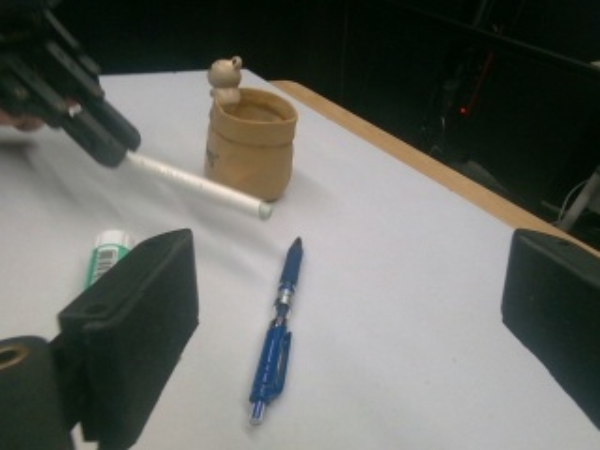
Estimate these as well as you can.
Along the viewing direction, how far away is the spot at (x=143, y=177)? Reply in plain English.

14.1 inches.

Estimate the real-world distance between the blue pen near (x=278, y=325) and the white pen near (x=195, y=188). Reply in plain English.

Straight line: 4.5 inches.

Camera distance of the blue pen near (x=278, y=325)? Reply in plain English.

Roughly 9.4 inches.

Is it the white pen near (x=195, y=188) or the spot at (x=377, y=381) that's farther from the camera? Reply in plain English.

I'd go with the white pen near (x=195, y=188).

How far from the camera would you say the spot at (x=390, y=115) is? Reply in plain English.

It's about 58.8 inches away.

what depth is the spot at (x=447, y=312) at
Reply in plain English.

11.3 inches, roughly.

Has the spot at (x=390, y=225) got more than 6 inches of space between it and the camera?

Yes.

